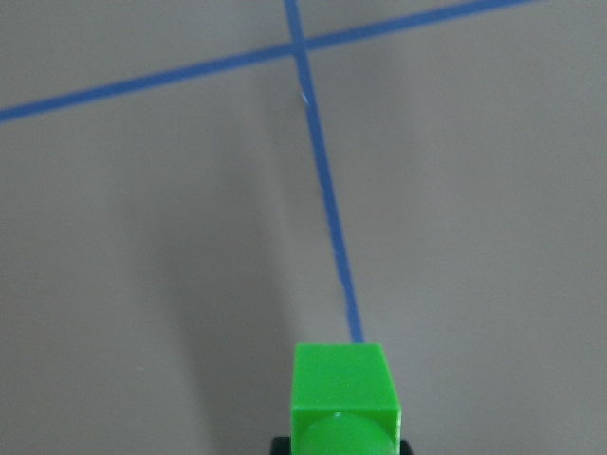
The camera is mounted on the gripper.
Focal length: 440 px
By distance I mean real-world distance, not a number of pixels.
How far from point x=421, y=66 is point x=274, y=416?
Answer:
About 297 mm.
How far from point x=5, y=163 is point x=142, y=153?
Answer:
About 117 mm.
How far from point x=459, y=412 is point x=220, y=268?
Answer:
About 219 mm.
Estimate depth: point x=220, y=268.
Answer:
Point x=220, y=268 sits about 351 mm away.
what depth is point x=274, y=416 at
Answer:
Looks like 354 mm.
